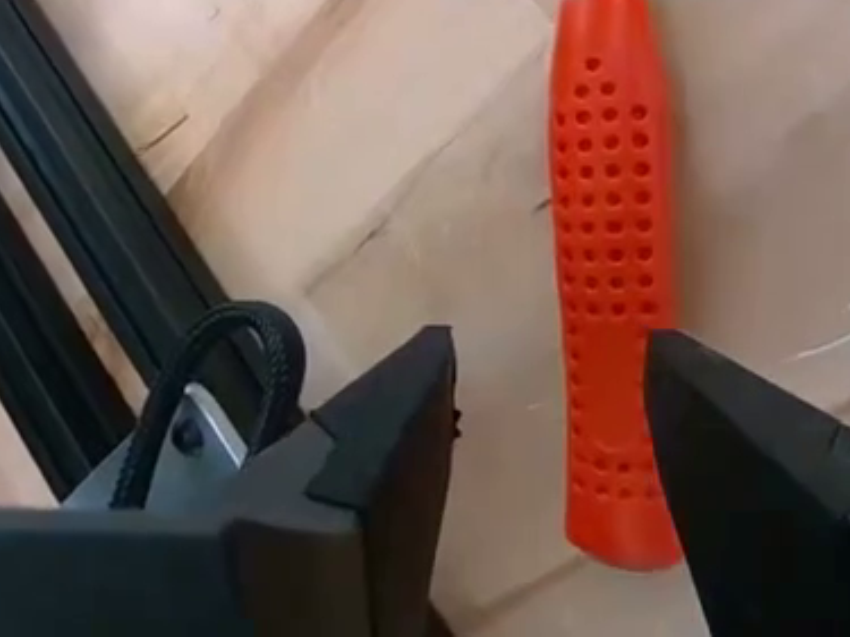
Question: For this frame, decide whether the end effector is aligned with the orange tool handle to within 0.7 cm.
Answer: Nope.

